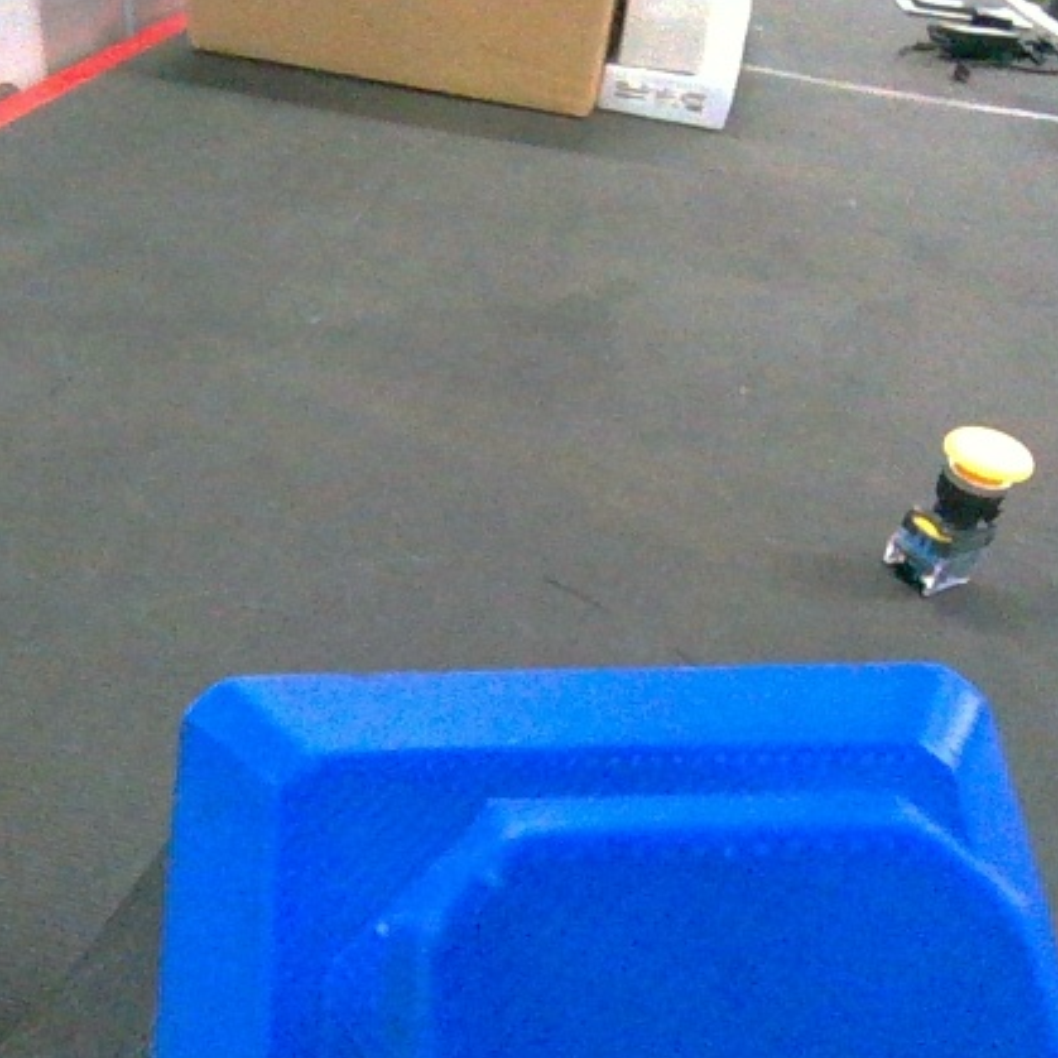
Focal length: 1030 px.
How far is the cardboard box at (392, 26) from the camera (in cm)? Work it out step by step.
Actual size: about 45.7 cm
Opposite edges: (190, 26), (609, 26)
Size in pixels = 609 - 190 = 419 px
Depth = focal length * actual size / size in pixels = 1030 * 45.7 / 419 = 112.3 cm
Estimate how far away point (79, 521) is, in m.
0.50
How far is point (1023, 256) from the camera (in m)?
0.91
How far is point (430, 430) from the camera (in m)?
0.59
